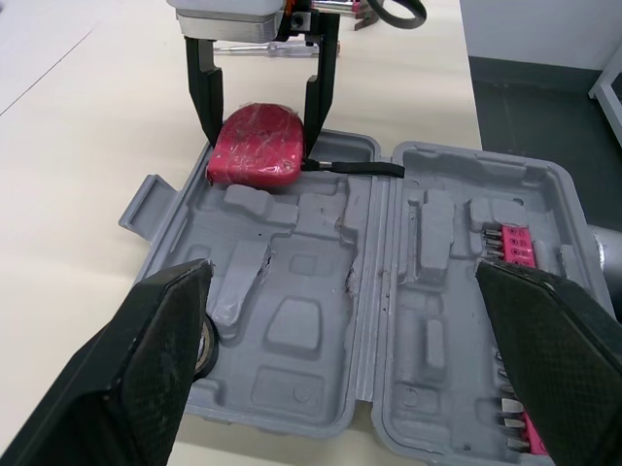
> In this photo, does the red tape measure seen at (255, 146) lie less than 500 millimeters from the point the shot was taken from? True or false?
true
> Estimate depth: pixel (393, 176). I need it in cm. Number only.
24.9
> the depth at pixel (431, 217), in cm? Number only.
23.3
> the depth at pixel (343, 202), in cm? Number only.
25.0
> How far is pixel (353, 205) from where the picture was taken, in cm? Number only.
24.0
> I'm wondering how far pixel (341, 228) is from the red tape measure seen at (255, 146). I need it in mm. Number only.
76
